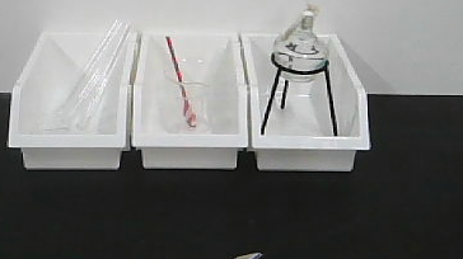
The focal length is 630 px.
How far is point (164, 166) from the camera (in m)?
0.86
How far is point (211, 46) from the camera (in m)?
1.01
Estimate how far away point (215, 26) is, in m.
1.01
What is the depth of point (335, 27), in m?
1.00
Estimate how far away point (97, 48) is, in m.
1.00
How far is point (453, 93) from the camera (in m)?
1.06
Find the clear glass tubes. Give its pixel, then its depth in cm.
(98, 79), 99.6 cm
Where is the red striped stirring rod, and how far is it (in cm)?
(191, 117), 95.9 cm
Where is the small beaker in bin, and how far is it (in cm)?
(176, 119), 96.7 cm
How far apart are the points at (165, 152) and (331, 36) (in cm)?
34.3
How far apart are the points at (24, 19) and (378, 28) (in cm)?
56.7
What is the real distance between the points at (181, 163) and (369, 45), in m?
0.38
